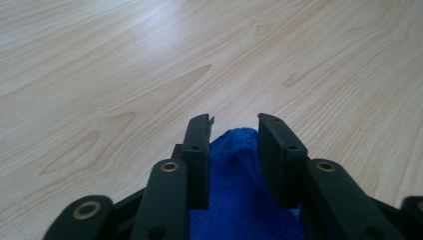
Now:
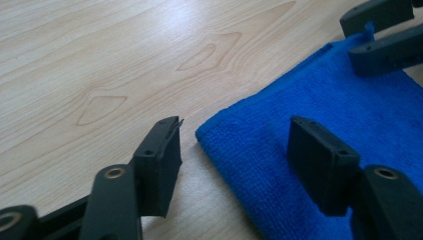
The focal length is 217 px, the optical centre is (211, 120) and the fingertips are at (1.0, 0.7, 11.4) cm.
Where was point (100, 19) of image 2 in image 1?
out of view
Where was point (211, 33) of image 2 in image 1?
[99, 116]
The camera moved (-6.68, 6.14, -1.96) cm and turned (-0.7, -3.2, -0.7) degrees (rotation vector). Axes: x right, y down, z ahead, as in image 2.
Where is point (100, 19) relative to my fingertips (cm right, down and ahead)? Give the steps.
Match in image 1: out of view, so can't triangulate
Depth by eye ~ 16.3 cm
Right of the camera ~ -8.5 cm
Down from the camera ~ -7.6 cm
Offset = (right, down, depth) - fingertips = (-8.5, -7.6, 16.3) - (1.0, 0.7, 11.4) = (-9.5, -8.3, 4.9) cm
Would closing now pinch that exact spot? no
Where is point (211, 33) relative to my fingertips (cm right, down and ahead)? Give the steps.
Match in image 1: (99, 116)
Lens distortion: small
Without the rotation = (99, 116) rotated by (0.7, 3.2, 0.7) degrees = (114, 112)
Parallax in x = 114 - 211 = -97 px
Pixels from centre = 114 - 211 = -97 px
Depth = (focal length * move right - pixels from centre * move ahead) / parallax = (217 * (-6.68) - (-97) * (-1.96)) / (-97) = (-1449.56 - 190.12) / (-97) = -1639.68 / (-97) = 16.9 cm
Right of the camera = (x - centre x) * depth / focal length = (211 - 211) * 16.9 / 217 = 0.0 cm
Down from the camera = (y - centre y) * depth / focal length = (33 - 120) * 16.9 / 217 = -6.8 cm
Offset = (right, down, depth) - fingertips = (0.0, -6.8, 16.9) - (1.0, 0.7, 11.4) = (-1.0, -7.5, 5.5) cm
Would closing now pinch that exact spot? no
